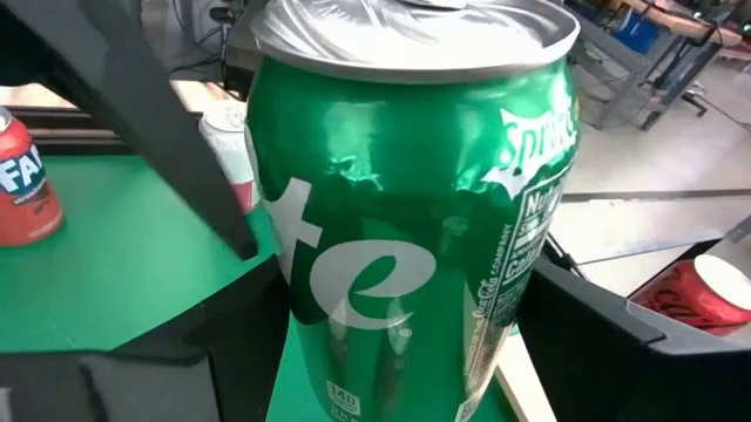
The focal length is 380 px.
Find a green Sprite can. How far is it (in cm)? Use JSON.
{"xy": [413, 110], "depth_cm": 5.8}
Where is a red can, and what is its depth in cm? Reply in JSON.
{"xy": [29, 204], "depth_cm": 33.7}
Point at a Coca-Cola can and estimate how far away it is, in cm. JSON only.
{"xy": [223, 121], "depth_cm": 37.5}
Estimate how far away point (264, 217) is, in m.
0.46
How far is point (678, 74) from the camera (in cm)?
278.7
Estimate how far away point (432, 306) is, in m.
0.07
